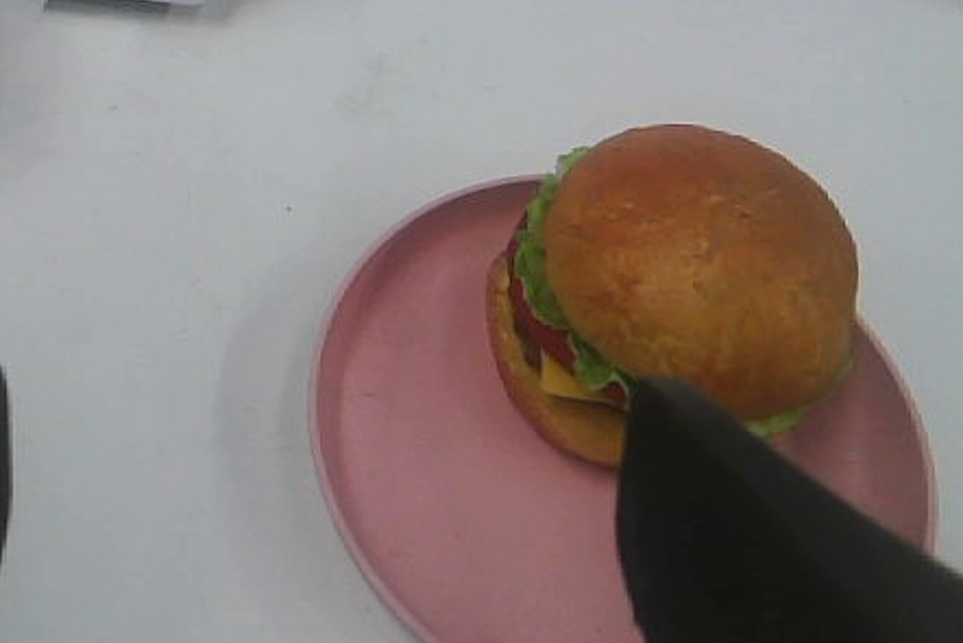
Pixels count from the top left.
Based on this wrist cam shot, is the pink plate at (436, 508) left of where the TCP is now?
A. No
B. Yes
A.
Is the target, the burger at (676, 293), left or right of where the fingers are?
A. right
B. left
A.
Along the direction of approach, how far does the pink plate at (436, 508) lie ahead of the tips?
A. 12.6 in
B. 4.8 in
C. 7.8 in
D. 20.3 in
C.
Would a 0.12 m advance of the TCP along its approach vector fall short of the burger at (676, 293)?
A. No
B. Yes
B.
